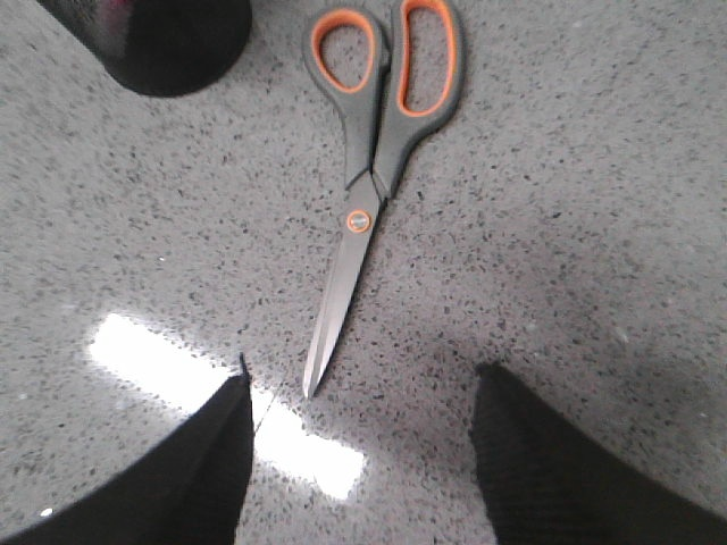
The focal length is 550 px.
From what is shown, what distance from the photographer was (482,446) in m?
0.11

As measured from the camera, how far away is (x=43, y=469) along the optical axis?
24.9 cm

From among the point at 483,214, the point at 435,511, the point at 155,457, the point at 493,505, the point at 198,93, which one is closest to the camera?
the point at 155,457

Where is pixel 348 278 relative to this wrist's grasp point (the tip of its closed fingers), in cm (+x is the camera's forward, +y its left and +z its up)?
(13.0, 0.9, 2.4)

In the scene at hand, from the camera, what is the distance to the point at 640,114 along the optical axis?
26.0 centimetres

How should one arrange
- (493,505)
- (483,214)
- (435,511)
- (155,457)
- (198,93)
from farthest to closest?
(198,93) > (483,214) > (435,511) > (493,505) > (155,457)

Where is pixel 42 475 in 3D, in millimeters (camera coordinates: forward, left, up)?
(248, 144, -95)

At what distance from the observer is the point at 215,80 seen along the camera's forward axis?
0.916 feet

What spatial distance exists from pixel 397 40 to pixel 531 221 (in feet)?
0.35

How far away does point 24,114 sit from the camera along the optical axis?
286mm

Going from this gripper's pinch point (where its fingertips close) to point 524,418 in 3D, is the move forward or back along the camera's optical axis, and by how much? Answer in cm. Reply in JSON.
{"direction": "back", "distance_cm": 2.7}

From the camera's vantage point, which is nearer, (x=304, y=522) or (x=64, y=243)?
(x=304, y=522)

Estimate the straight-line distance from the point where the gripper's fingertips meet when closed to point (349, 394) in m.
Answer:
0.13

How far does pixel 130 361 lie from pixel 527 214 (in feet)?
0.64

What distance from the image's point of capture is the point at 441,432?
0.784 feet

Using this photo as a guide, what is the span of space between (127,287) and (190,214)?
4.5 cm

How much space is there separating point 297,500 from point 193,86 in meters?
0.20

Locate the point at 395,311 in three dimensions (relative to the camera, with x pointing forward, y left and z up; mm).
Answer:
(251, -13, -23)

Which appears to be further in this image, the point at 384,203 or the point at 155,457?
the point at 384,203

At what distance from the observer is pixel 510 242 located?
0.25m

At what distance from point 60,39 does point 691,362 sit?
1.120 feet

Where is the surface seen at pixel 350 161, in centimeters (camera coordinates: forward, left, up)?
(25.6, 0.8, 4.6)

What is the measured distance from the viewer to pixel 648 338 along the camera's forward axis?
0.24m

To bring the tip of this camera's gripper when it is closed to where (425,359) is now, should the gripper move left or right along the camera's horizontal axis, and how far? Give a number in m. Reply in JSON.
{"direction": "right", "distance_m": 0.025}

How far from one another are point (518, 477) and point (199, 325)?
0.20 metres

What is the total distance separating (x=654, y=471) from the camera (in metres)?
0.23

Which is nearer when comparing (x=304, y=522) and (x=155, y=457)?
(x=155, y=457)
